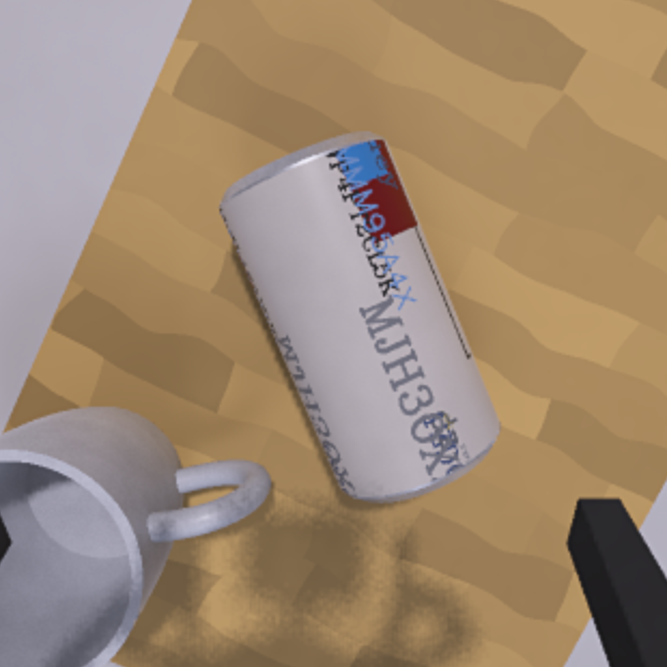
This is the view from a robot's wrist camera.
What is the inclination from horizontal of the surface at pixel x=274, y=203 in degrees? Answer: 20 deg
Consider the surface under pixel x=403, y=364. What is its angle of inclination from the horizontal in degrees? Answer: 13 deg
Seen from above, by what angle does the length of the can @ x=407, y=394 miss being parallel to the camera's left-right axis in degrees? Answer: 67 deg
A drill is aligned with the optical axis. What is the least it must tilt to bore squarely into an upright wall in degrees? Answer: 81 deg
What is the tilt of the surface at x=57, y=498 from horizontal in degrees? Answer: 0 deg
